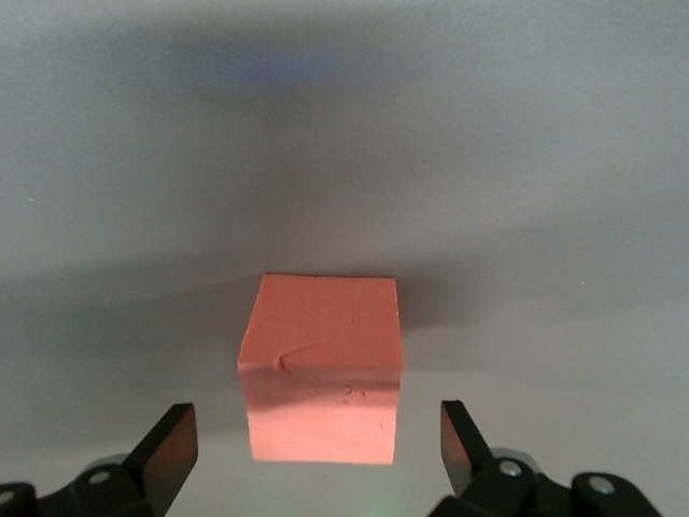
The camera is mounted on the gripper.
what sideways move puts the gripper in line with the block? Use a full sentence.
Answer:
The off-center distance of the block from the gripper centerline is 1 millimetre right.
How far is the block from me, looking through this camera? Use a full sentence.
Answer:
Relative to the camera, the block sits at a depth of 155 millimetres.
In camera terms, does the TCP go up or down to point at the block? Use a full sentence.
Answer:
For the jaws to point directly at the block, the camera frame direction is up.
